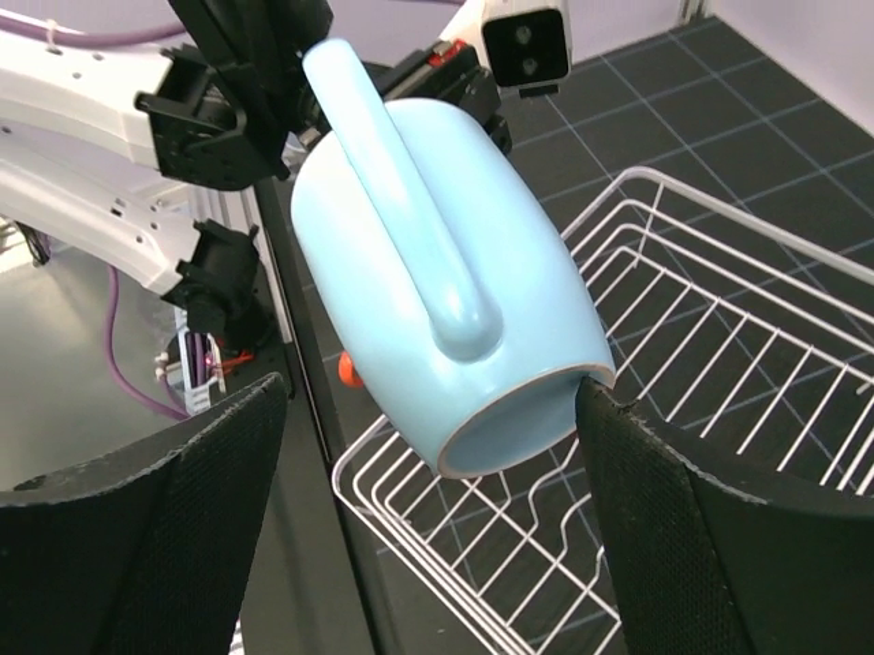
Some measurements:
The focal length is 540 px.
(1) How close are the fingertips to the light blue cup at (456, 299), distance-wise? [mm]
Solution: 37 millimetres
